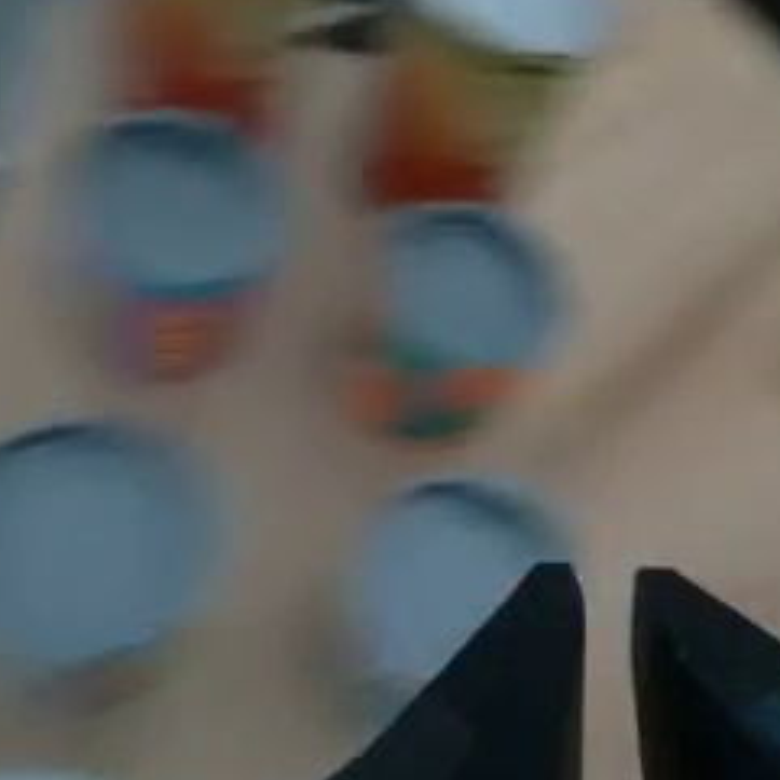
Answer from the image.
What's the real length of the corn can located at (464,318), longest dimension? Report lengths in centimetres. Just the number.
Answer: 7.8
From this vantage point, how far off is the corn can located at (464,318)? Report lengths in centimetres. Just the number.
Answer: 32.0
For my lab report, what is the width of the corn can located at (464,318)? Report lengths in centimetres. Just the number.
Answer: 5.5
